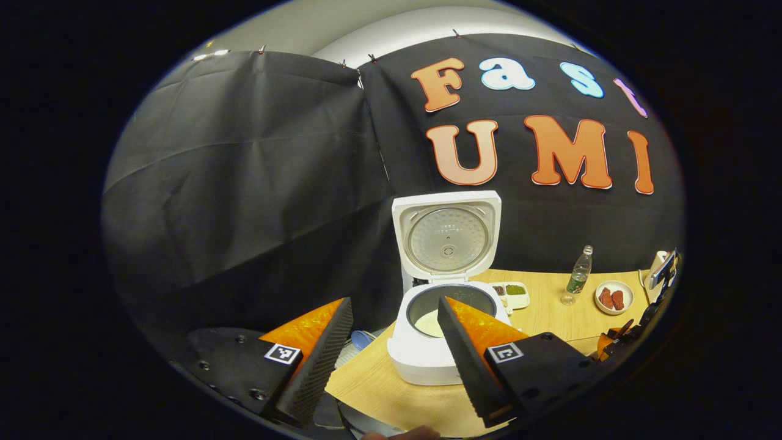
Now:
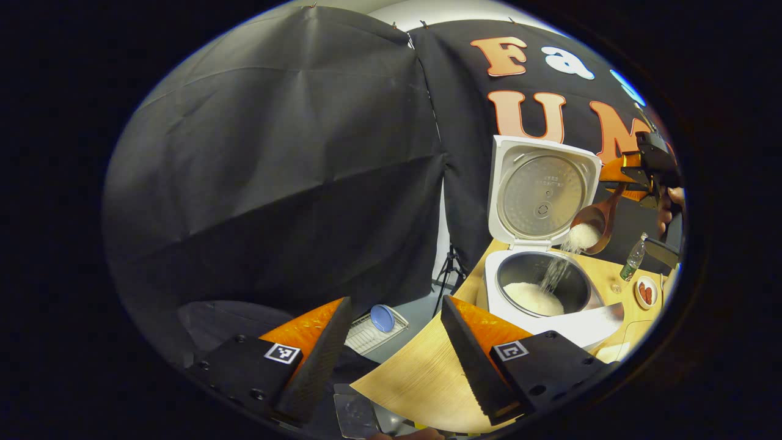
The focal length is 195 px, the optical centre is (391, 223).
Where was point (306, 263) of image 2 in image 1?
[281, 300]
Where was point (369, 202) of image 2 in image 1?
[325, 249]
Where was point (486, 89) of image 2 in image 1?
[424, 127]
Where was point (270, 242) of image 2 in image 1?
[252, 287]
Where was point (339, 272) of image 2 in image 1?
[309, 306]
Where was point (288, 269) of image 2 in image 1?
[268, 305]
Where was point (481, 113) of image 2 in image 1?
[422, 151]
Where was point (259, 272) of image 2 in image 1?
[247, 308]
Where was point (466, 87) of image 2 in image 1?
[408, 126]
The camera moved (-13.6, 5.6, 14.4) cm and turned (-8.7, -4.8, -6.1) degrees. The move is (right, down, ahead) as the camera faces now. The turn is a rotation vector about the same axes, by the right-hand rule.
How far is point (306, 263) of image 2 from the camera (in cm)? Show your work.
In image 1: (281, 300)
Lens distortion: too large to triangulate
Depth ≈ 50.2 cm
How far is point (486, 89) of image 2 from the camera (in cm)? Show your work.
In image 1: (424, 127)
Lens distortion: too large to triangulate
Depth ≈ 60.6 cm
